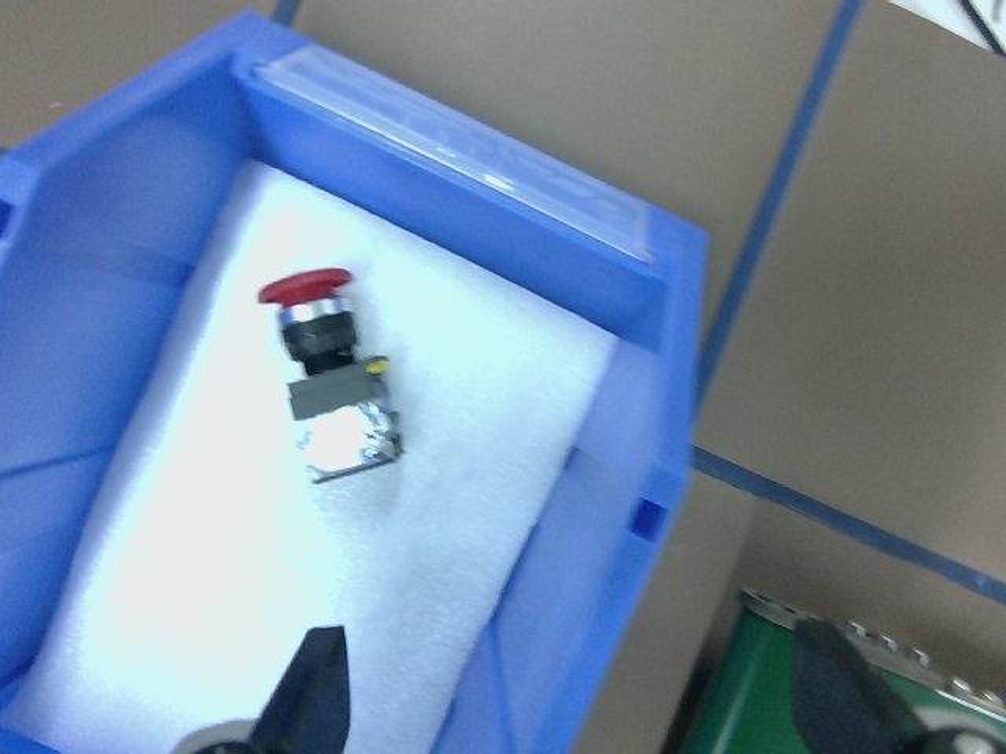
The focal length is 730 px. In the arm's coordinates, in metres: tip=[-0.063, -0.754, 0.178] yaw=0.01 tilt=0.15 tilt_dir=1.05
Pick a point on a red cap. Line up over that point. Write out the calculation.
Red cap: at (305, 286)
Where the gripper would land: (512, 522)
Offset right in the image ≈ -0.078 m
Offset up in the image ≈ 0.096 m
Image right, in the arm's axes = (cos(yaw), sin(yaw)) = (cos(0.01), sin(0.01)) = (1.000, 0.010)
Image up, in the arm's axes = (-sin(yaw), cos(yaw)) = (-0.010, 1.000)
Move = offset right × image right + offset up × image up = -0.078 × (1.000, 0.010) + 0.096 × (-0.010, 1.000) = (-0.079, 0.095) m
Target = tip + move = (-0.063, -0.754) + (-0.079, 0.095) = (-0.142, -0.659) m
Distance to move = √((-0.079)² + 0.095²) = 0.124 m
Lined up to begin with (within 0.02 m)? 0.124 ≥ 0.02, so no
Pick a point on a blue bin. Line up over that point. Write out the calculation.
Blue bin: at (113, 197)
Where the gripper would land: (512, 522)
Offset right in the image ≈ -0.129 m
Offset up in the image ≈ 0.119 m
Image right, in the arm's axes = (cos(yaw), sin(yaw)) = (cos(0.01), sin(0.01)) = (1.000, 0.010)
Image up, in the arm's axes = (-sin(yaw), cos(yaw)) = (-0.010, 1.000)
Move = offset right × image right + offset up × image up = -0.129 × (1.000, 0.010) + 0.119 × (-0.010, 1.000) = (-0.130, 0.118) m
Target = tip + move = (-0.063, -0.754) + (-0.130, 0.118) = (-0.193, -0.636) m
Distance to move = √((-0.130)² + 0.118²) = 0.176 m
Lined up to begin with (within 0.02 m)? 0.176 ≥ 0.02, so no
